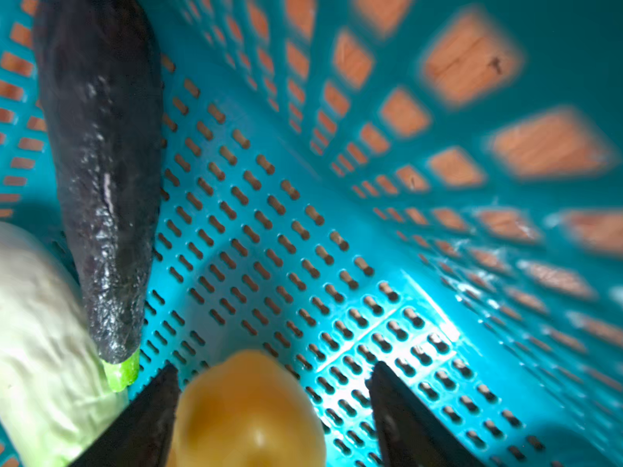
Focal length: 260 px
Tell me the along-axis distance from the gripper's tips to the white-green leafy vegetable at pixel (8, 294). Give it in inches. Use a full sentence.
The fingertips would draw level with the white-green leafy vegetable at pixel (8, 294) after a forward move of 1.1 inches.
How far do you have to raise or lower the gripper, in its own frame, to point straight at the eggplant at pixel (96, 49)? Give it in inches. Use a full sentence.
The gripper's vertical error to the eggplant at pixel (96, 49), expressed in its own frame, is 3.8 inches up.
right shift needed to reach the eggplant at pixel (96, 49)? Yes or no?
No
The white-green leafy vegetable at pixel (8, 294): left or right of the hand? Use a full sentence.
In this image, the white-green leafy vegetable at pixel (8, 294) sits on the gripper's left.
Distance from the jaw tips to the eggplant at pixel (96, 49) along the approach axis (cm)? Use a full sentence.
Depth-wise, along the approach, the eggplant at pixel (96, 49) lies in front of the fingers by 3.6 centimetres.
